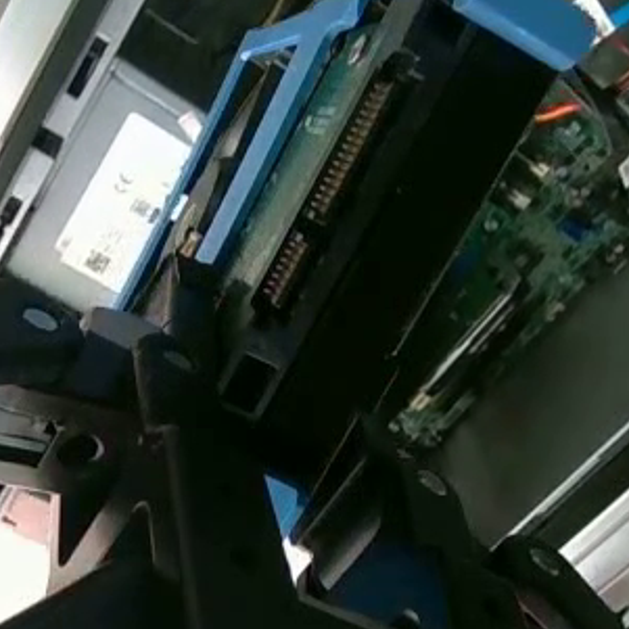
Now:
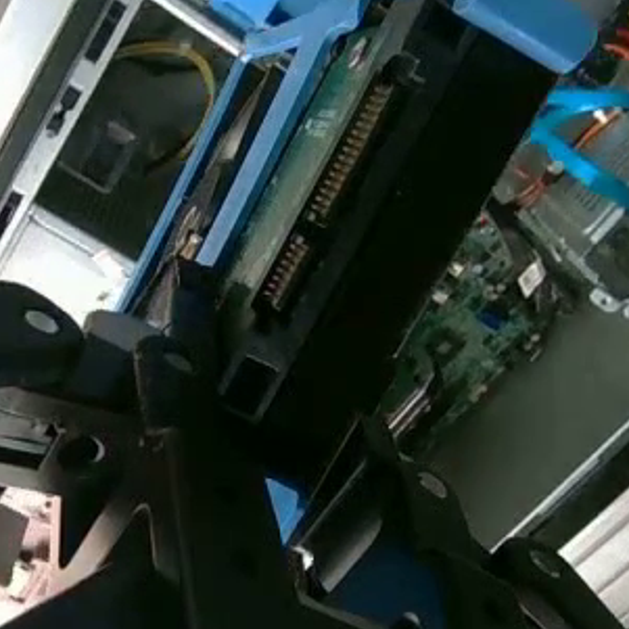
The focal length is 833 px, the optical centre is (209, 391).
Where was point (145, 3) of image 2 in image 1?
out of view
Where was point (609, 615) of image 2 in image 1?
on the gripper
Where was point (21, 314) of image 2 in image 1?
on the gripper
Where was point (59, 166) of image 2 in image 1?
[146, 12]
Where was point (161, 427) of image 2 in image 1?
on the gripper
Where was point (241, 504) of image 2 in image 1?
on the gripper
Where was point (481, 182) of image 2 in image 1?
moved
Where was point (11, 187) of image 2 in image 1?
[95, 32]
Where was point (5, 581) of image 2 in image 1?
hidden
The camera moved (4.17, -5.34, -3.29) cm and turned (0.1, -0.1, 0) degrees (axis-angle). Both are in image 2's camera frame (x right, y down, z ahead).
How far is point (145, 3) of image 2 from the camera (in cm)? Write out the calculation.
Same point in image 1: out of view, so can't triangulate
Estimated depth ≈ 32.8 cm
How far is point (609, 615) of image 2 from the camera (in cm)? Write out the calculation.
Same point in image 1: it moves with the camera, so can't triangulate
Estimated depth ≈ 11.2 cm
